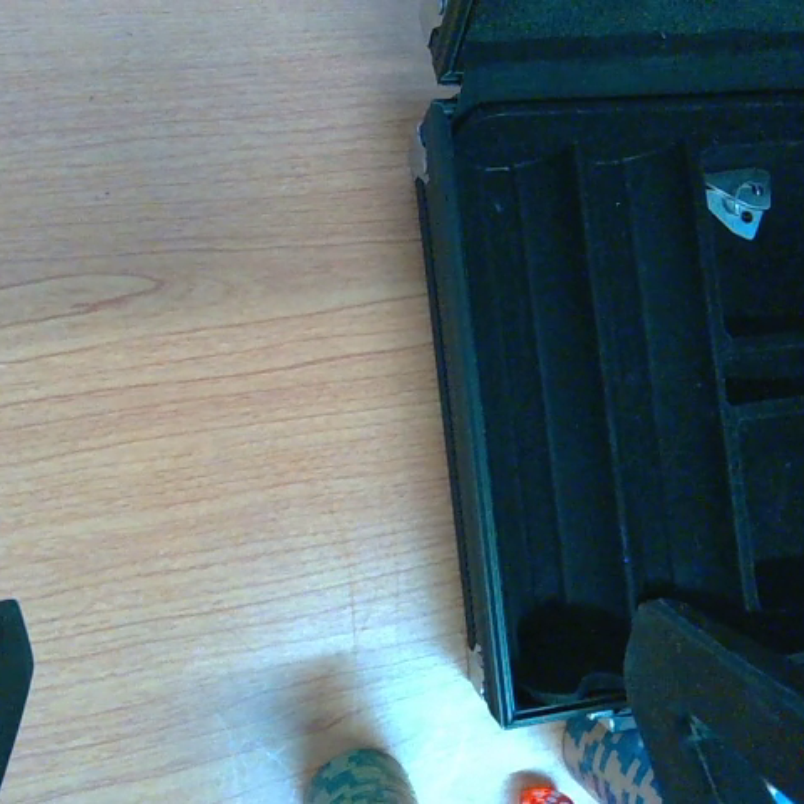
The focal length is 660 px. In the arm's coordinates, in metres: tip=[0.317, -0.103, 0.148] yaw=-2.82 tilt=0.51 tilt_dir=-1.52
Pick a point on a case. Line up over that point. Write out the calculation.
Case: pixel (640, 168)
Spot straight below the gripper: (270, 523)
Offset right in the picture ≈ 0.135 m
Offset up in the picture ≈ 0.129 m
Picture right, in the arm's axes = (cos(yaw), sin(yaw)) = (cos(-2.82), sin(-2.82)) = (-0.949, -0.316)
Picture up, in the arm's axes = (-sin(yaw), cos(yaw)) = (0.316, -0.949)
Move = offset right × picture right + offset up × picture up = 0.135 × (-0.949, -0.316) + 0.129 × (0.316, -0.949) = (-0.087, -0.165) m
Goal = tip + move = (0.317, -0.103) + (-0.087, -0.165) = (0.230, -0.268) m
Distance to move = √((-0.087)² + (-0.165)²) = 0.187 m
Lined up already (within 0.02 m)? 0.187 ≥ 0.02, so no
